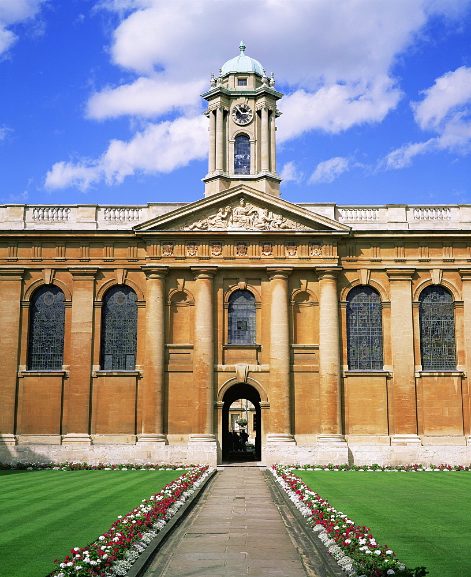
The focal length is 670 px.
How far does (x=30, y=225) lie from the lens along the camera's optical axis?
34.9m

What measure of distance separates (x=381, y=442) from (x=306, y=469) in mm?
4452

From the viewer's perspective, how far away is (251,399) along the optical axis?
37000 millimetres

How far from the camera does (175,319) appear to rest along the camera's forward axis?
111ft

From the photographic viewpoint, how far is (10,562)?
11938 mm

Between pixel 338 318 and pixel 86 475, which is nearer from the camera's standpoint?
pixel 86 475

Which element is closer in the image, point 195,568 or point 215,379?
point 195,568

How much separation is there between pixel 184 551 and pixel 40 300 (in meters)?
23.3

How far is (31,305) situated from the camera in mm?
34188

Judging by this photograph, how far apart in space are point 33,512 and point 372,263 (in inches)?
877

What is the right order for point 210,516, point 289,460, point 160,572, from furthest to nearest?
1. point 289,460
2. point 210,516
3. point 160,572

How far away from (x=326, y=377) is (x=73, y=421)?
1257 centimetres

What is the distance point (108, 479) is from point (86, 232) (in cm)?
1361

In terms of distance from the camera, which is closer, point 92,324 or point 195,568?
point 195,568

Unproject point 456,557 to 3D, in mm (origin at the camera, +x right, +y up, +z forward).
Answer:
(4174, -5067, 12625)

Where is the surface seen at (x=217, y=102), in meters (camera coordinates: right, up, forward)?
(-1.02, 10.42, 37.47)

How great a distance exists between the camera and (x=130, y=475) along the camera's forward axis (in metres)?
28.1

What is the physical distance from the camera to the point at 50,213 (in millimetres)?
35219

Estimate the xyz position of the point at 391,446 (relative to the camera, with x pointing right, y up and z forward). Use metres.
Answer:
(7.58, -7.66, 32.50)

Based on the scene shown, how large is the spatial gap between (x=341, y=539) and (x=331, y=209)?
23.7 m

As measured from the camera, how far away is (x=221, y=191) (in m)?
34.1

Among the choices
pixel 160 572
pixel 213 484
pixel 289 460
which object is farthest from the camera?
pixel 289 460

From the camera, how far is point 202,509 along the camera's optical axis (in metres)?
18.8
